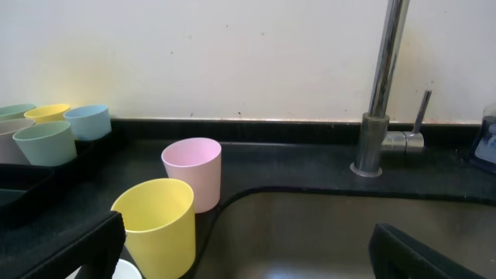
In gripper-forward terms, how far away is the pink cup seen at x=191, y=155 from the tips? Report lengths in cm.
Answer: Approximately 23.4 centimeters.
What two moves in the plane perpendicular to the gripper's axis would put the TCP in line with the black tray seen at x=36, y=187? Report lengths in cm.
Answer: 29.1 centimeters left; 14.1 centimeters down.
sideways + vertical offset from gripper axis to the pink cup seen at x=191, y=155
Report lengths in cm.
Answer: 8.2 centimeters left; 10.9 centimeters down.
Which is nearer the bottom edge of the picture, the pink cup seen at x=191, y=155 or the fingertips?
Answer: The fingertips.
